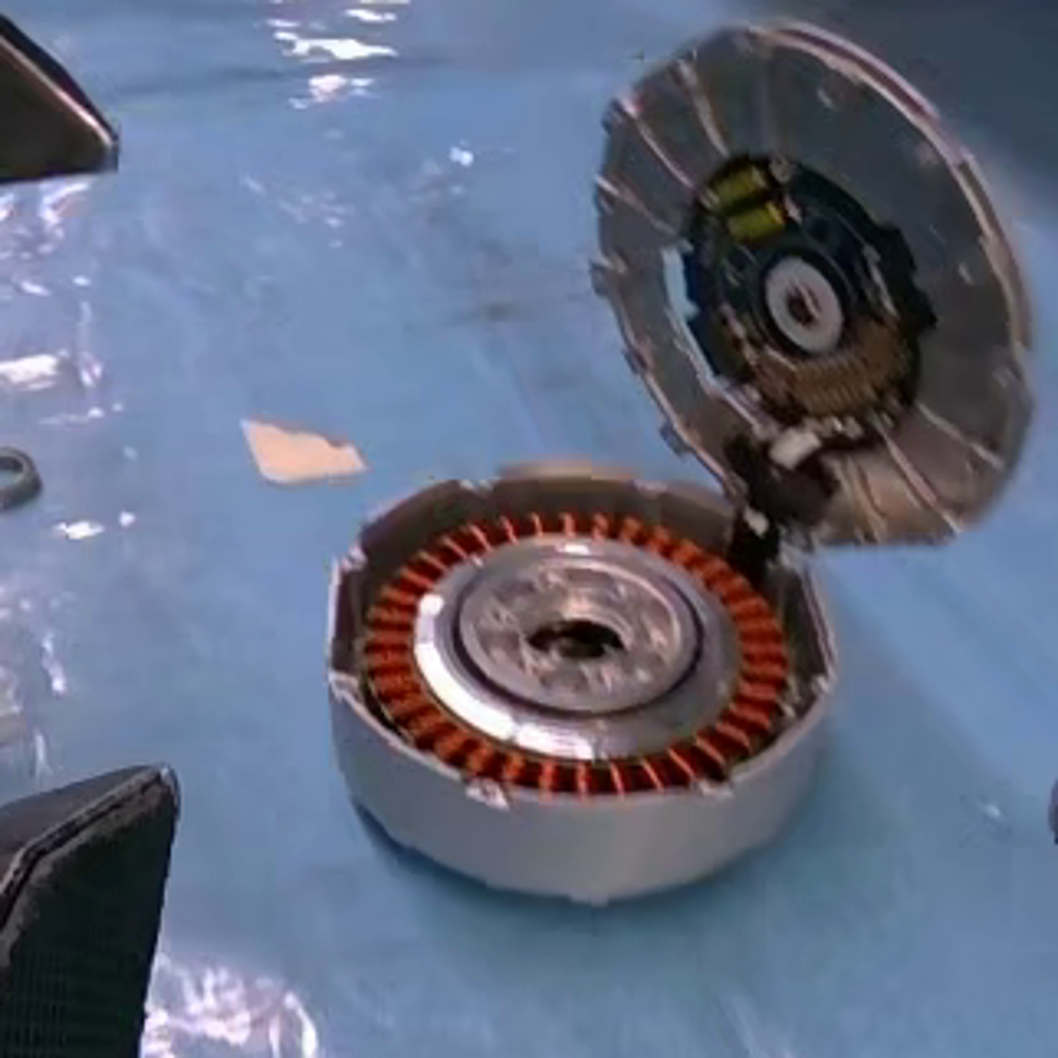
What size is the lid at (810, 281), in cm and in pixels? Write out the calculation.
Real span ≈ 8.4 cm
Edge pixels: (693, 48), (939, 539)
Span in the image = √((939 − 693)² + (539 − 48)²) = 549 px
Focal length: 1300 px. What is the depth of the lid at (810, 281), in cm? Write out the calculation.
Distance from the camera = focal length × real span ÷ span in the image = 1300 × 8.4 ÷ 549 = 19.9 cm
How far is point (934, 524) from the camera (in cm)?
20.2
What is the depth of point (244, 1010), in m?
0.215
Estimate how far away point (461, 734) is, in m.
0.219
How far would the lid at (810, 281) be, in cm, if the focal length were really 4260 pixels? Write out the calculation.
Distance from the camera = focal length × real span ÷ span in the image = 4260 × 8.4 ÷ 549 = 65.2 cm
